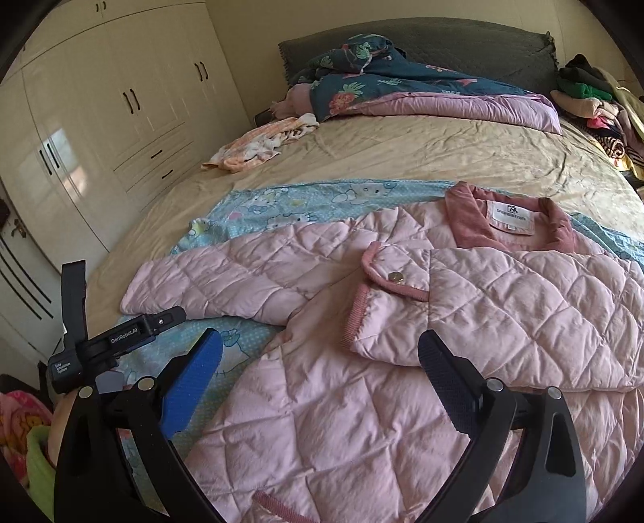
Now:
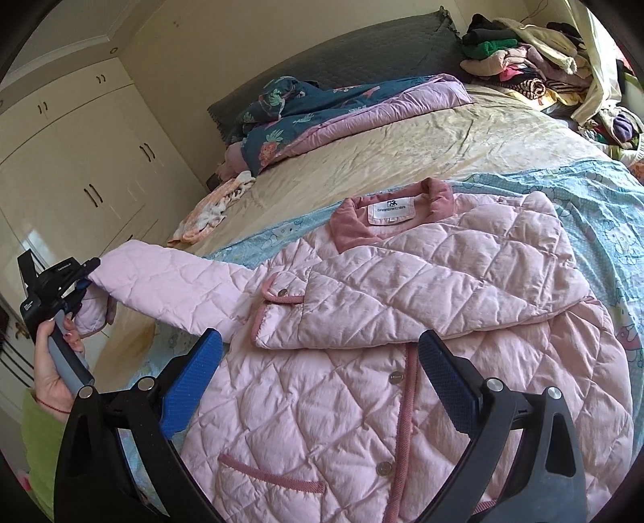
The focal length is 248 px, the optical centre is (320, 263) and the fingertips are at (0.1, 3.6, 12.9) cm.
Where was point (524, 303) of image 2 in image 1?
[623, 372]
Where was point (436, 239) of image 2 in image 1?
[570, 275]
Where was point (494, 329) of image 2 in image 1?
[602, 391]
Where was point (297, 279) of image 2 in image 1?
[413, 263]
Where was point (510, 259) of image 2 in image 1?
[621, 324]
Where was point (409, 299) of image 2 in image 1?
[555, 338]
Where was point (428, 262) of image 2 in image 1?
[564, 299]
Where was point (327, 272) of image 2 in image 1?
[457, 268]
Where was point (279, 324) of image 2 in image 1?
[387, 323]
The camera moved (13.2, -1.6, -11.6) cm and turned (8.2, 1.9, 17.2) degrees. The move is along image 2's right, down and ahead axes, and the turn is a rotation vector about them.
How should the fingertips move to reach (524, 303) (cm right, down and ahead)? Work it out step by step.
Same point in image 1: (623, 372)
Lens distortion: too large to triangulate
Depth by eye ≈ 19.1 cm
Right of the camera ≈ 21.4 cm
Down from the camera ≈ 4.2 cm
Offset = (right, down, depth) - fingertips = (21.4, 4.2, 19.1) - (0.1, 3.6, 12.9) = (21.3, 0.6, 6.2) cm
Between the fingers? no
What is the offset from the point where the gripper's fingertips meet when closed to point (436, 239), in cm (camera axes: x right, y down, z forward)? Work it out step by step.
Same point in image 1: (570, 275)
Lens distortion: too large to triangulate
Depth by eye ≈ 30.4 cm
Right of the camera ≈ 15.4 cm
Down from the camera ≈ -3.2 cm
Offset = (right, down, depth) - fingertips = (15.4, -3.2, 30.4) - (0.1, 3.6, 12.9) = (15.3, -6.8, 17.5) cm
Between the fingers? no
